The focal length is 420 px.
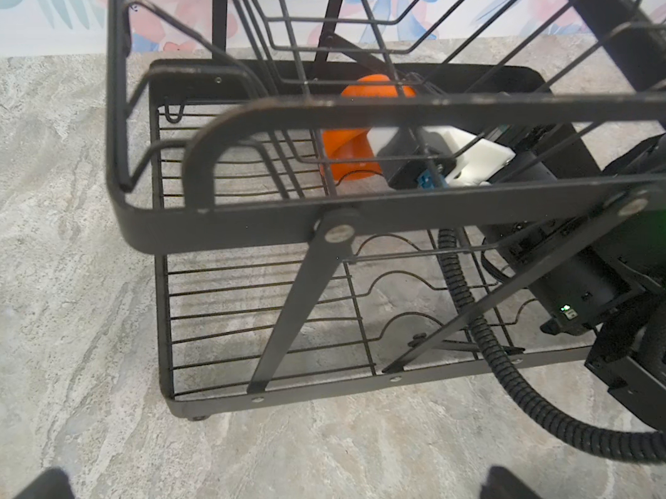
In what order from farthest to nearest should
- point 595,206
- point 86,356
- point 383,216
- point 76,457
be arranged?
point 86,356
point 76,457
point 595,206
point 383,216

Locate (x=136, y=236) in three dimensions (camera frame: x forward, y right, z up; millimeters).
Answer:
(96, -48, 3)

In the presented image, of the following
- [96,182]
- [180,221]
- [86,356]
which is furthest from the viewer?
[96,182]

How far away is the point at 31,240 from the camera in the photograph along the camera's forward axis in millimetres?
319

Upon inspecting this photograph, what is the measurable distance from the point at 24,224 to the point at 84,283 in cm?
7.5

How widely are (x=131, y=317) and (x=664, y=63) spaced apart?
0.339 meters

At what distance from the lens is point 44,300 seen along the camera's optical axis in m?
0.302

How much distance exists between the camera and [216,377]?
0.314 meters

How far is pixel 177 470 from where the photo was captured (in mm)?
280

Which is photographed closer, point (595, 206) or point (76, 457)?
point (595, 206)

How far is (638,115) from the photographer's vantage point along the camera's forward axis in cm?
12.0

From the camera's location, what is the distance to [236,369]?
1.052ft

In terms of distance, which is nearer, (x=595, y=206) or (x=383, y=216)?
(x=383, y=216)

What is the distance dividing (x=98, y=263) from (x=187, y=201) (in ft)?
0.936

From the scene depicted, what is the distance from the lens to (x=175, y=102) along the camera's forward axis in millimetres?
390

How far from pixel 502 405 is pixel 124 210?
0.364 meters

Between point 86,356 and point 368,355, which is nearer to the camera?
point 86,356

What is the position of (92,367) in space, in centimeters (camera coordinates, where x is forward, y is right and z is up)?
(29.2, -18.0, -8.2)

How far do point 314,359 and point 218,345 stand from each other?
0.258 ft

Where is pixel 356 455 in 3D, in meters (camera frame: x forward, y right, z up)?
(0.321, 0.015, -0.145)

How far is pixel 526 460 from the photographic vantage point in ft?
1.177

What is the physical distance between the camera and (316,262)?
12.4 cm

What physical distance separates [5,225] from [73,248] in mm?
60
